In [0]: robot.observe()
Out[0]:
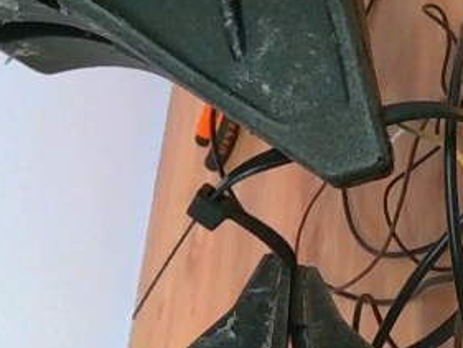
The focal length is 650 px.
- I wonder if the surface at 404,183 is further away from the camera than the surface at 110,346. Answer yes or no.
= No.
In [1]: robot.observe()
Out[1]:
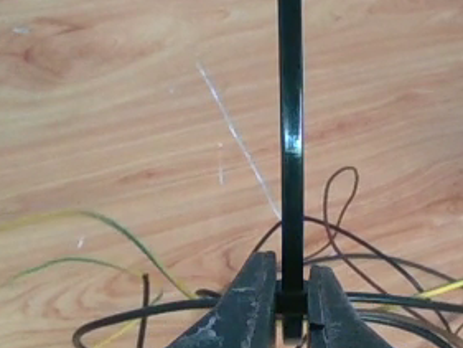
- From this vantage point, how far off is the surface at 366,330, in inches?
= 3.9
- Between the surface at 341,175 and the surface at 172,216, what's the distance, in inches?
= 4.9
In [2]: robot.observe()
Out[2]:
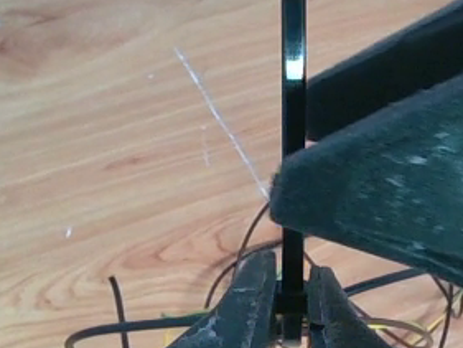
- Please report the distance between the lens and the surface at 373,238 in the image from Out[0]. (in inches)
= 11.5
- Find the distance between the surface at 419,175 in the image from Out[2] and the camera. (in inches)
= 4.1
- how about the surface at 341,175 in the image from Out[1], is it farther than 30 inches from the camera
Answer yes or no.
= No.
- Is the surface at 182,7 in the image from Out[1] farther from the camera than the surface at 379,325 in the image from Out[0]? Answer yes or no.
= Yes.
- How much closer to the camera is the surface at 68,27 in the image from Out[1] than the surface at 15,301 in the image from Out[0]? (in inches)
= 6.1
